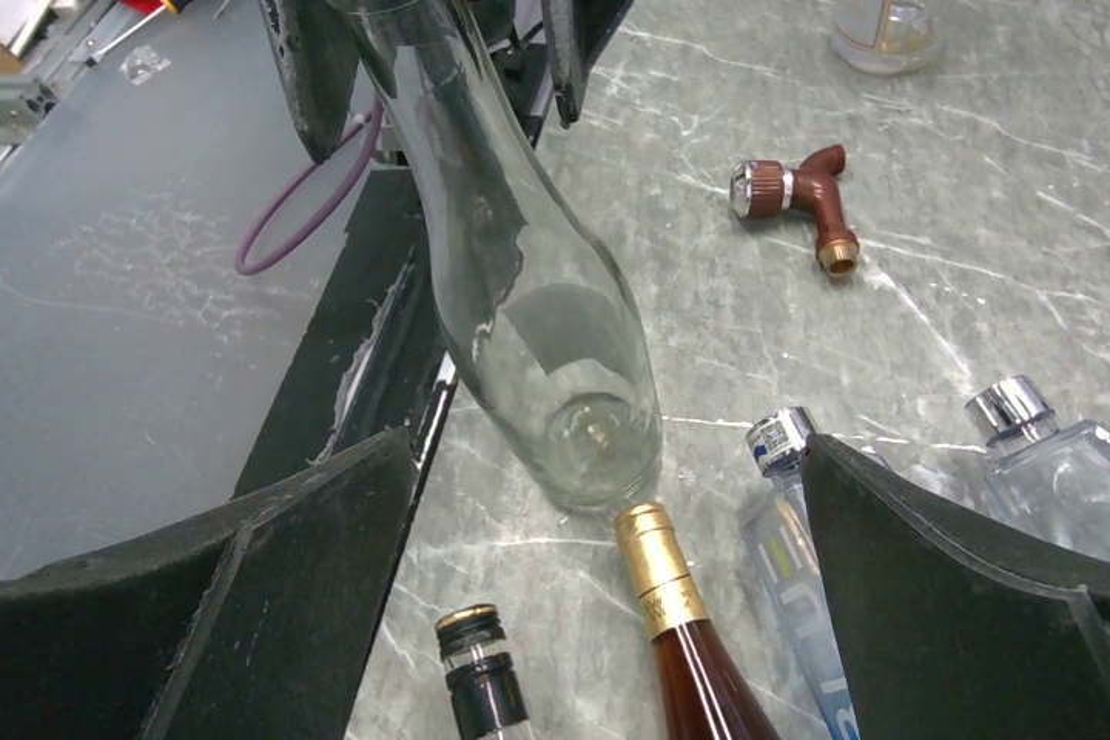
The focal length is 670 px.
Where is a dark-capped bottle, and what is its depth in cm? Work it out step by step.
Location: (481, 662)
Opposite edges: (447, 687), (514, 669)
Span in pixels = √((514 - 447)² + (687 - 669)²) = 69 px
Real span ≈ 2.8 cm
Distance from the camera = focal length · real span / span in pixels = 670 · 2.8 / 69 = 27.2 cm
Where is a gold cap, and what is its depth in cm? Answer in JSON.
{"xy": [672, 594], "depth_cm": 30.4}
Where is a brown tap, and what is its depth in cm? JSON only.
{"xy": [802, 195], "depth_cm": 44.8}
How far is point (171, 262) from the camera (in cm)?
52.0
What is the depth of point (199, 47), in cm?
67.0
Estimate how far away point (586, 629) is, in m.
0.35
